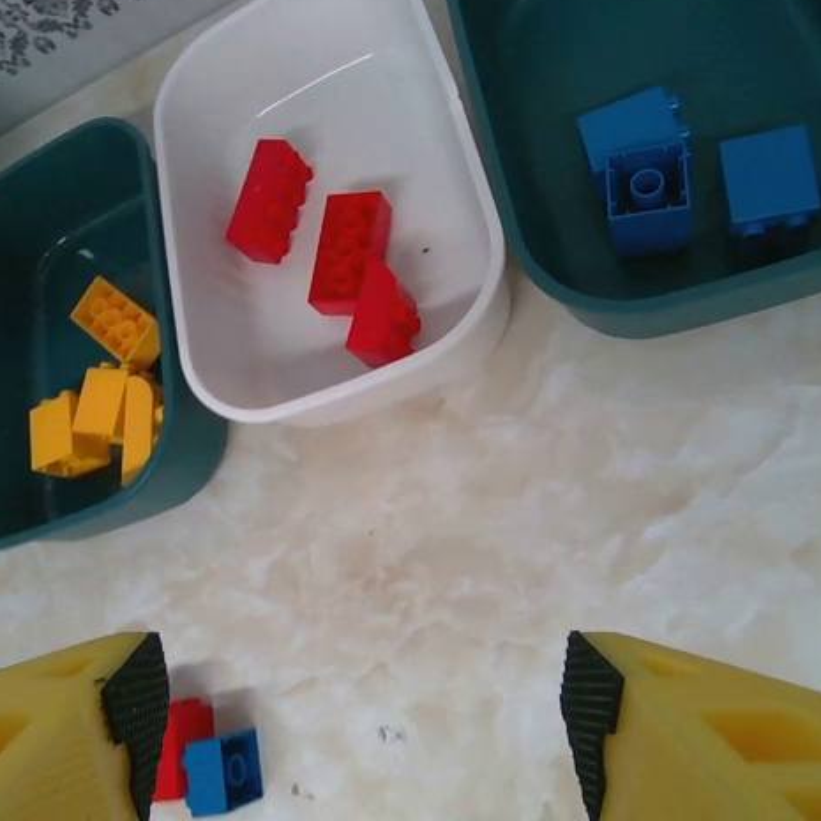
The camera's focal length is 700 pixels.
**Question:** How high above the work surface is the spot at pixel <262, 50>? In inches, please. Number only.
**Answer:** 1.6

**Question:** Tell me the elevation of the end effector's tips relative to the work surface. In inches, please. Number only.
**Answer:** 9.0

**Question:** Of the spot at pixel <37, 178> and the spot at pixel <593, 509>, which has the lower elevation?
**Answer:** spot at pixel <593, 509>

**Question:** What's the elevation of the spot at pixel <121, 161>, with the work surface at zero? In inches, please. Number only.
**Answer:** 1.5

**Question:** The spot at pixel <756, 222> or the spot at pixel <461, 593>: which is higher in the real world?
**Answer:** spot at pixel <756, 222>

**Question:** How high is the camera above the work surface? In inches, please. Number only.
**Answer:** 12.6

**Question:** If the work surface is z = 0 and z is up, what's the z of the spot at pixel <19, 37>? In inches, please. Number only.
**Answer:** 2.2

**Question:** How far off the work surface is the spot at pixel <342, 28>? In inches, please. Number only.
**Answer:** 1.2

